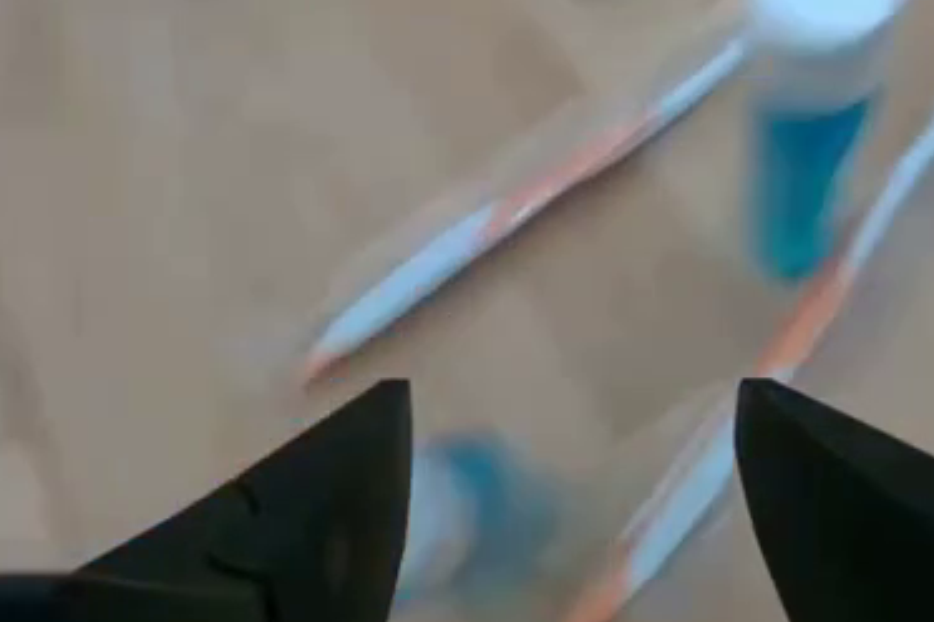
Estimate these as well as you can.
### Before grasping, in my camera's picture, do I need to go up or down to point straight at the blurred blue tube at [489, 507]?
down

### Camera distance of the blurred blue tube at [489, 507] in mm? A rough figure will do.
199

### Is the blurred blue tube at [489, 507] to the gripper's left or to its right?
left

